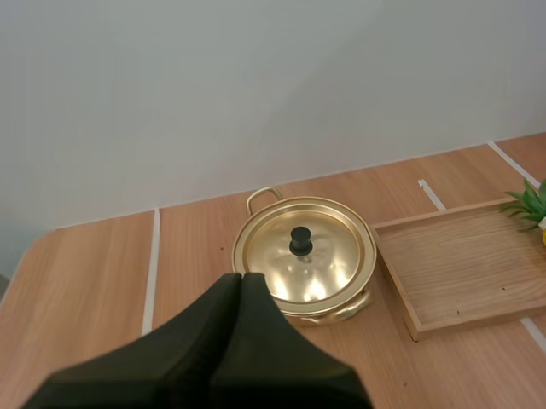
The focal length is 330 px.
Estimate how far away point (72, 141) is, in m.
0.459
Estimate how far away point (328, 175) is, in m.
0.589
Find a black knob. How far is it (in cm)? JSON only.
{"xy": [300, 244], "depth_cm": 37.4}
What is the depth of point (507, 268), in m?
0.417
